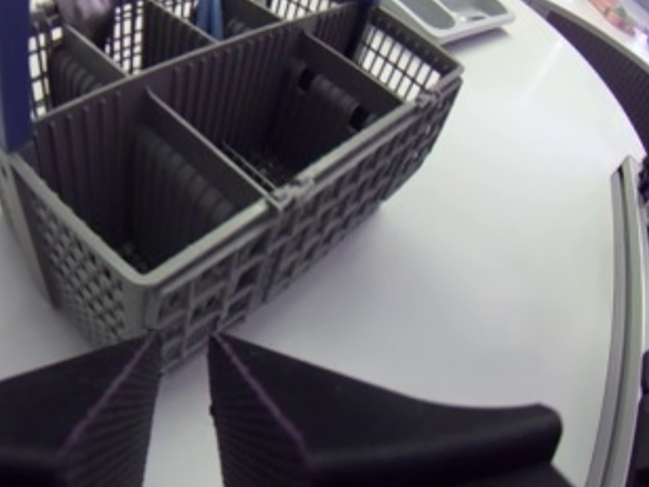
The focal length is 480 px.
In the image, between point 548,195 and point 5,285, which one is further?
point 548,195

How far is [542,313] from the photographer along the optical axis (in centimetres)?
33.5

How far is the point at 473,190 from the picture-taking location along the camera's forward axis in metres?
0.385

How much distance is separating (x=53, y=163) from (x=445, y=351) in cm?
24.1

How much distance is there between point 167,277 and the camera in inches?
5.46

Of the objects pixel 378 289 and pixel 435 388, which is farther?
pixel 378 289

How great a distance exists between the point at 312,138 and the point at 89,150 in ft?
0.444

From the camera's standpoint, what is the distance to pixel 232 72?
0.229m

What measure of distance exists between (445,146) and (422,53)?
14.5 cm

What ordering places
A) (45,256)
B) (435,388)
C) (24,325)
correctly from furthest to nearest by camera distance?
(435,388) > (24,325) > (45,256)

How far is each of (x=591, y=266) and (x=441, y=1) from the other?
0.387 m

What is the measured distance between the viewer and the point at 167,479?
0.632 ft

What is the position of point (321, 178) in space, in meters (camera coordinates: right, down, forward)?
(-0.001, -0.025, 0.183)

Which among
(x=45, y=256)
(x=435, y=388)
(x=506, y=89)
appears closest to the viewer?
(x=45, y=256)

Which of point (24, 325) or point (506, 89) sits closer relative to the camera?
point (24, 325)

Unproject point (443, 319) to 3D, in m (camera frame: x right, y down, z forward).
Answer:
(0.078, 0.048, 0.300)

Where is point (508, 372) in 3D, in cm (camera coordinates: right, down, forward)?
(12.7, 8.3, 29.5)

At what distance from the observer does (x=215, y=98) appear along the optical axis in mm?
230

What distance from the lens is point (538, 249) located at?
37.4 centimetres

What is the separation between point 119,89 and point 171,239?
0.245 ft

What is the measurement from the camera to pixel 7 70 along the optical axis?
4.75 inches

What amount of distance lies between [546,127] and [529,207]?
0.164 meters

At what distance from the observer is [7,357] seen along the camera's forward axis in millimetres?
192
